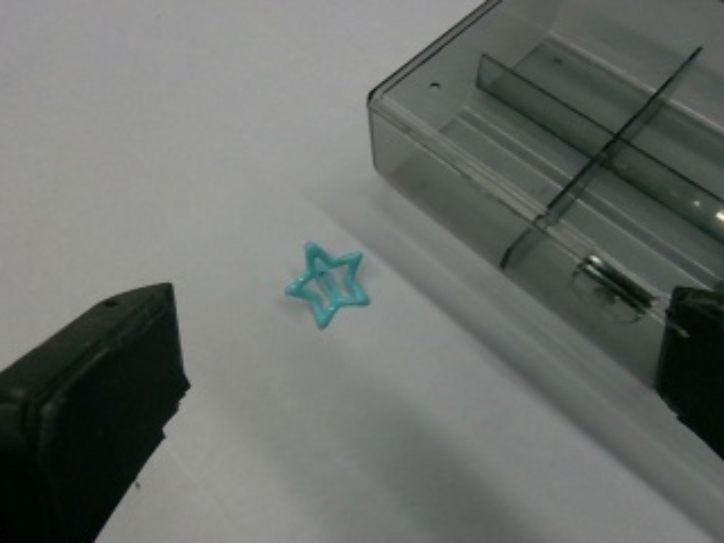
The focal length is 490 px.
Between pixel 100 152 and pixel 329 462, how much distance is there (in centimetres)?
16.1

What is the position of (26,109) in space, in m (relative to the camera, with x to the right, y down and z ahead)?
(-0.152, -0.074, 0.226)

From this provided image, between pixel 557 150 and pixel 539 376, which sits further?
pixel 557 150

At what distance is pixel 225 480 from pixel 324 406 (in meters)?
0.037

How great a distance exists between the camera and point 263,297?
0.586ft

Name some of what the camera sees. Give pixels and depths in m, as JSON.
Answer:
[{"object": "small teal star", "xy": [324, 286], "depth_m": 0.177}]

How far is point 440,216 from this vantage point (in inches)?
7.17

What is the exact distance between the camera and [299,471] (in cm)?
15.2

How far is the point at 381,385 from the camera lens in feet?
0.532

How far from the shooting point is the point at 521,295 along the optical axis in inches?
6.81

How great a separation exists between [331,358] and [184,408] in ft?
0.165

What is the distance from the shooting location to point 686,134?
19.8 cm

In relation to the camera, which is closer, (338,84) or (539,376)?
(539,376)

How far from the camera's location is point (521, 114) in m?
0.208

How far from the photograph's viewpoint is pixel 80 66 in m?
0.237

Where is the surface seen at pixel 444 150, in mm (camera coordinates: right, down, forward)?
(26, -39, 156)

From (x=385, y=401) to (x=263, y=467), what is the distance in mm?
43
